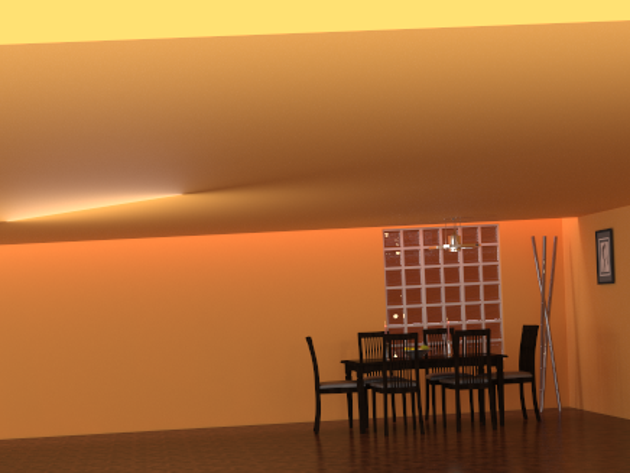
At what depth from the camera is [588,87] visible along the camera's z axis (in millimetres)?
4405

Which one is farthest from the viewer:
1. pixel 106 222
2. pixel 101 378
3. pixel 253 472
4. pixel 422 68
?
pixel 101 378

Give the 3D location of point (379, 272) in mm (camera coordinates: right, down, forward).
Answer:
(582, 335, 11786)

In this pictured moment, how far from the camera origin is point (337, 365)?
1168 cm

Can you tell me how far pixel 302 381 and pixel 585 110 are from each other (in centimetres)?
700

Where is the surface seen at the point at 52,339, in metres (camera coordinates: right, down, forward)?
(-2.35, 0.91, 11.35)

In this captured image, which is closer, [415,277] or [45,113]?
[45,113]

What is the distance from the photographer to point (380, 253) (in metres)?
11.8

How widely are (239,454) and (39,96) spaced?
5.63m

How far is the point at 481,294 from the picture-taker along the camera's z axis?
469 inches

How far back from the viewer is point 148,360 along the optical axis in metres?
11.4

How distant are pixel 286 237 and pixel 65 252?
2.00m

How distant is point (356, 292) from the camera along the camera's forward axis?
11.7 m

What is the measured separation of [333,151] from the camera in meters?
5.71

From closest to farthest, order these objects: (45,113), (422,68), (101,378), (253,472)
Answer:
(422,68) → (45,113) → (253,472) → (101,378)

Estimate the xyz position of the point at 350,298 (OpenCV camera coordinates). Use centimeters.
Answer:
(32, 57, 1174)

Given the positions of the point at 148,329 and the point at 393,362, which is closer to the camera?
the point at 393,362

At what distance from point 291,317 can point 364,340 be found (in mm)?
795

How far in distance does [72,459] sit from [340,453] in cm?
202

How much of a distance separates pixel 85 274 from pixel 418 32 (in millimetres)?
8447

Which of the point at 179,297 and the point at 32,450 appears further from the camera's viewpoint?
the point at 179,297

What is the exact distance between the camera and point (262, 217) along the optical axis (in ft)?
31.1

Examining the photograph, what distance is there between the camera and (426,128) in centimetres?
515
